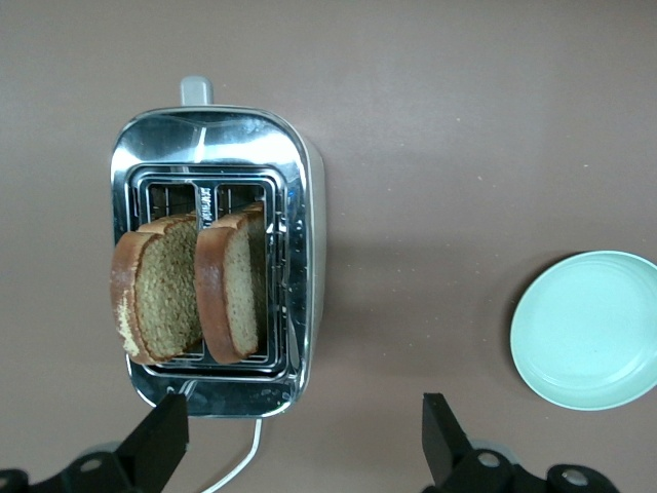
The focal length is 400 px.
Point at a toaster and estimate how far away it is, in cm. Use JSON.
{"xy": [201, 156], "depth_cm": 28.6}
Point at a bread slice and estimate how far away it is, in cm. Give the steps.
Pixel: (151, 279)
Opposite edges: (152, 222), (157, 361)
Apparent size = sqrt((157 - 152)^2 + (361 - 222)^2) = 139 px
Actual size ≈ 10.1 cm
Distance = focal length * actual size / apparent size = 400 * 10.1 / 139 = 29.1 cm
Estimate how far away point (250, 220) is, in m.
0.309
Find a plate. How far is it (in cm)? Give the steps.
Pixel: (585, 318)
Opposite edges: (583, 254), (583, 409)
Apparent size = 409 - 254 = 155 px
Actual size ≈ 19.3 cm
Distance = focal length * actual size / apparent size = 400 * 19.3 / 155 = 49.8 cm
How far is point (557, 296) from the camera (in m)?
0.475
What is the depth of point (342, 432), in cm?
52.8
